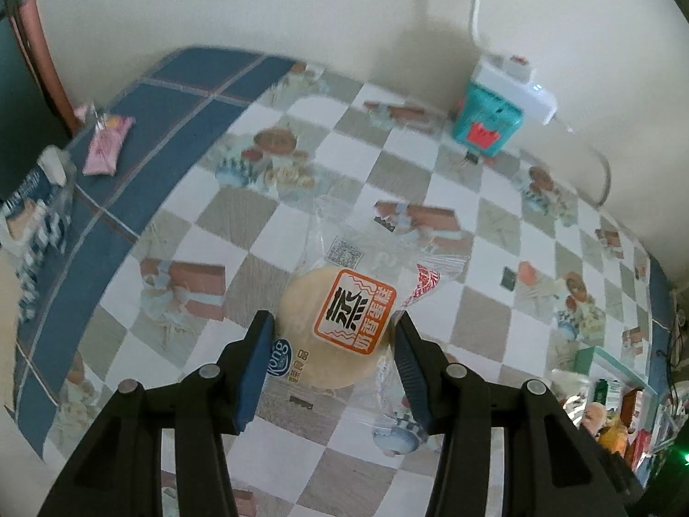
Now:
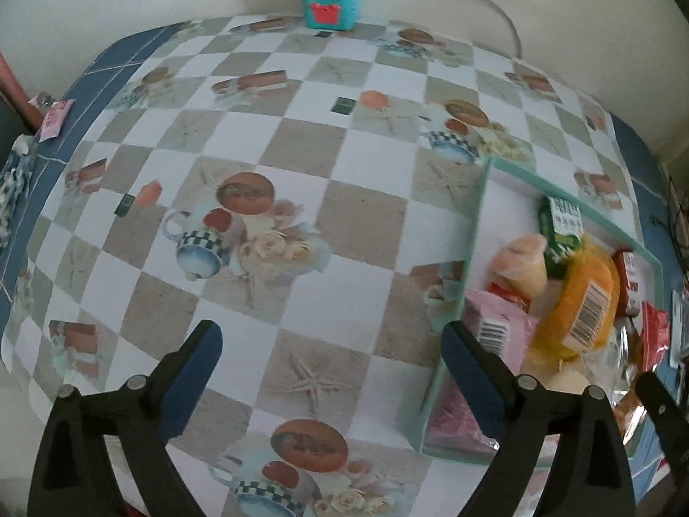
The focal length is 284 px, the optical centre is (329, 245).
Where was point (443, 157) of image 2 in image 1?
[562, 337]
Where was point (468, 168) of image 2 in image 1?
[572, 344]
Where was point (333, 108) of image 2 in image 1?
[502, 282]
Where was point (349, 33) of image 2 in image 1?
[492, 163]
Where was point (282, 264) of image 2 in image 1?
hidden
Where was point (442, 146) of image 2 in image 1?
[563, 326]
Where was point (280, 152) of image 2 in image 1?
[467, 332]
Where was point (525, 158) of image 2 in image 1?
[601, 328]
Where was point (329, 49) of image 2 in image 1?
[484, 187]
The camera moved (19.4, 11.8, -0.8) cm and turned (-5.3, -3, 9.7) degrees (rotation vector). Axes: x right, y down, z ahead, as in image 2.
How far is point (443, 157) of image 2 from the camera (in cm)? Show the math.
Match in image 1: (562, 337)
Lens distortion: too large to triangulate
Depth by eye ≈ 23.4 cm
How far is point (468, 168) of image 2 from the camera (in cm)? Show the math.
Match in image 1: (572, 344)
Lens distortion: too large to triangulate
Depth by eye ≈ 23.0 cm
